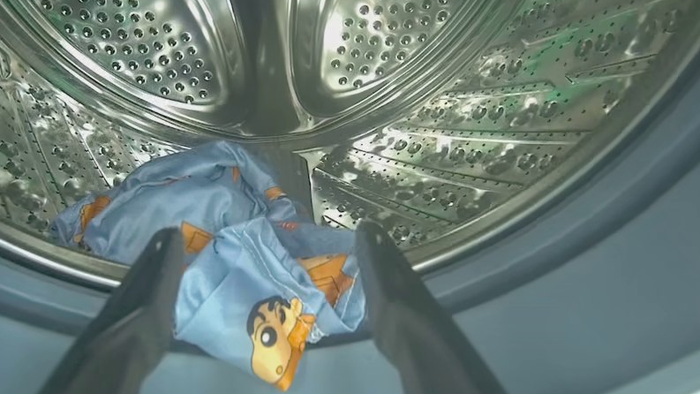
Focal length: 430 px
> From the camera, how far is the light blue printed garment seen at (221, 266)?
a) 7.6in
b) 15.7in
a
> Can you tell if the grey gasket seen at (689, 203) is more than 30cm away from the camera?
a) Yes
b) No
b
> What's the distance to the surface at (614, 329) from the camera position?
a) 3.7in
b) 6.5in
b
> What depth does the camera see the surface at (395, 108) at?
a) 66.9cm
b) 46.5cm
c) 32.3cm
b
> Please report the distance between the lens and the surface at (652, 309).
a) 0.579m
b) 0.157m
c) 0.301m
b
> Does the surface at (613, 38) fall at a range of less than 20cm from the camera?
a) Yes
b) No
b
